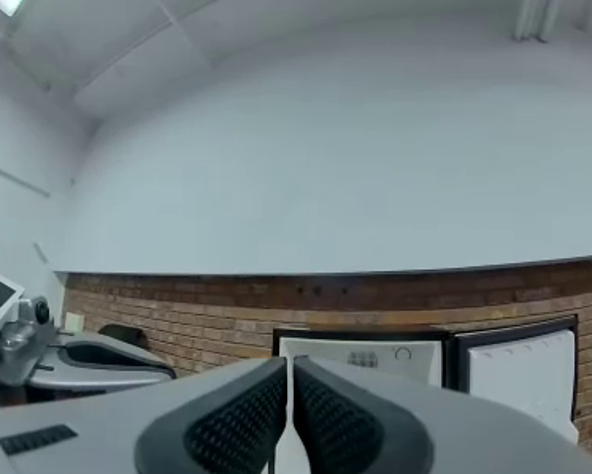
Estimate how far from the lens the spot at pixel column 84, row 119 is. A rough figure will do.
roughly 201 cm
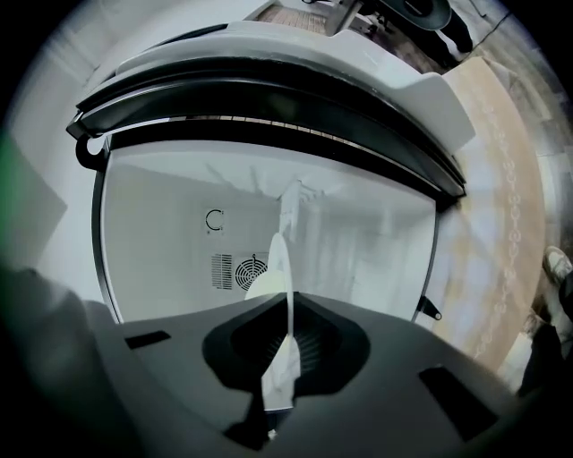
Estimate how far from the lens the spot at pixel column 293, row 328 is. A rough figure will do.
roughly 9 cm
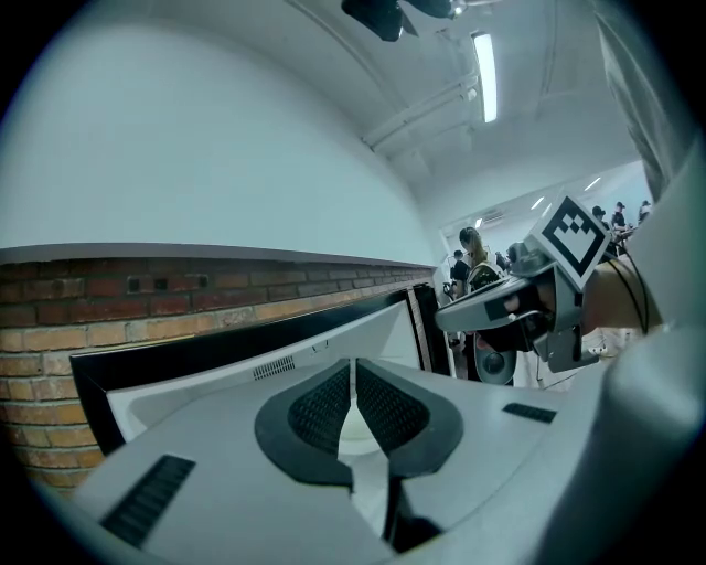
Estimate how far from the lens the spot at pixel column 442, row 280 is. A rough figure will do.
roughly 263 cm
